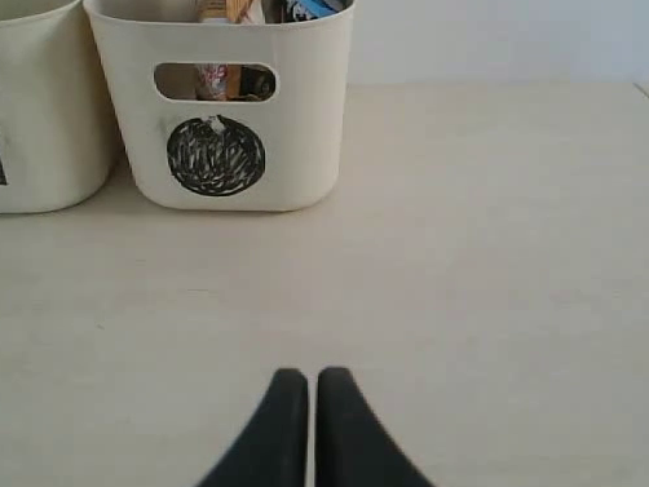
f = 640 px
the circle bin seen at (303, 113) z distance from camera = 0.42 metres
pixel (154, 299) depth estimate = 0.40 metres
pixel (316, 268) → the circle bin seen at (303, 113) length = 0.10 metres
pixel (420, 442) camera range = 0.31 metres
Euclidean distance pixel (109, 217) to pixel (471, 406) = 0.29 metres
point-to-point distance pixel (1, 309)–pixel (154, 299) = 0.09 metres
